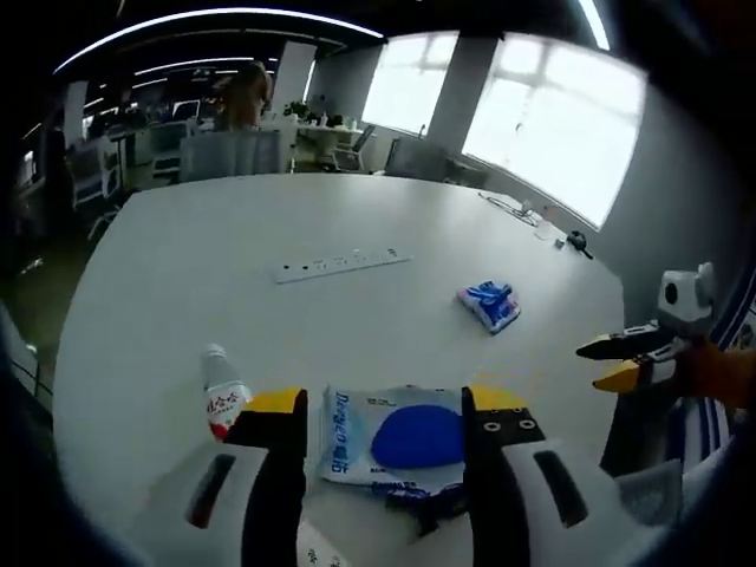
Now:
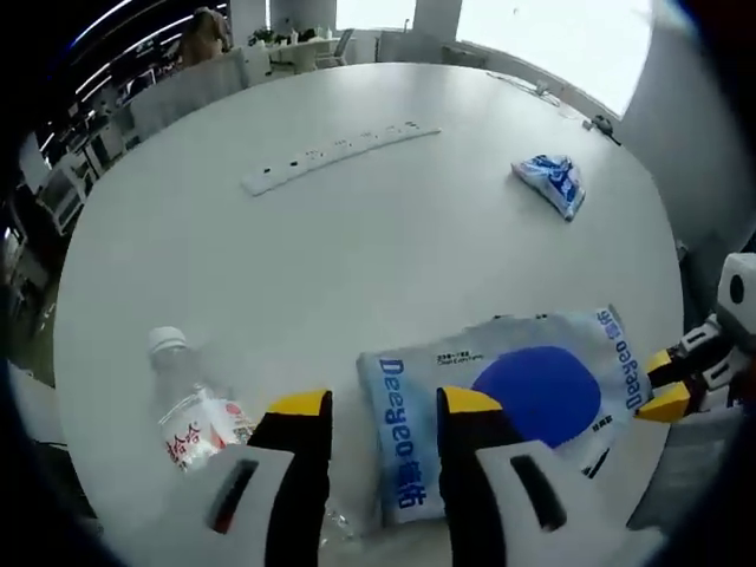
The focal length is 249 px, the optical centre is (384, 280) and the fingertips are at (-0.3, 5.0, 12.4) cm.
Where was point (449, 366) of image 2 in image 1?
[374, 405]
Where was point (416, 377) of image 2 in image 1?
[354, 406]
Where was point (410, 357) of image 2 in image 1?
[353, 395]
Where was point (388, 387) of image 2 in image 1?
[337, 406]
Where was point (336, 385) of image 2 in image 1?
[310, 390]
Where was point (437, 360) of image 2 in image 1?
[368, 401]
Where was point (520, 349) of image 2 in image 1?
[419, 404]
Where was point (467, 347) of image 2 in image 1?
[387, 398]
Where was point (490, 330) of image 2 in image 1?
[403, 391]
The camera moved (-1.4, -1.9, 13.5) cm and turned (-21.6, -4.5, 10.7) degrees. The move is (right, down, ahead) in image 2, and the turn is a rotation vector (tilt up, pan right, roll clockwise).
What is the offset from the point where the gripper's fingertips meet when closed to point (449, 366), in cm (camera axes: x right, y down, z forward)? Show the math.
Match in image 1: (374, 405)
Lens distortion: too large to triangulate
Depth by eye ≈ 14.3 cm
Right of the camera ≈ 4.0 cm
Down from the camera ≈ 5.3 cm
Offset = (right, down, depth) - fingertips = (4.0, 5.3, 14.3) - (-0.3, 5.0, 12.4) = (4.3, 0.3, 1.9) cm
Between the fingers? no
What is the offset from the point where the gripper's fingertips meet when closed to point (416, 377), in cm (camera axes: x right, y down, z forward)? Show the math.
Match in image 1: (354, 406)
Lens distortion: too large to triangulate
Depth by eye ≈ 13.8 cm
Right of the camera ≈ 1.9 cm
Down from the camera ≈ 5.7 cm
Offset = (right, down, depth) - fingertips = (1.9, 5.7, 13.8) - (-0.3, 5.0, 12.4) = (2.2, 0.7, 1.4) cm
Between the fingers? maybe
